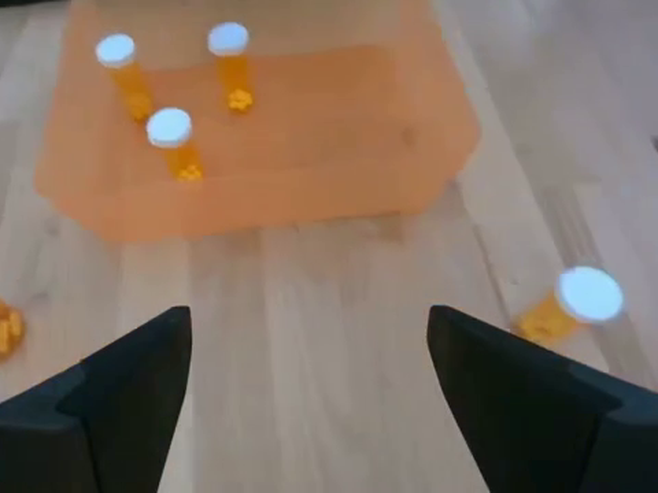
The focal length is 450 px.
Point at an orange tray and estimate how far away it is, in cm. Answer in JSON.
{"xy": [257, 130], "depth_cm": 33.9}
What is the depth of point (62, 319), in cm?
28.1
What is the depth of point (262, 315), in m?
0.273
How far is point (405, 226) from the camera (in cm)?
29.3
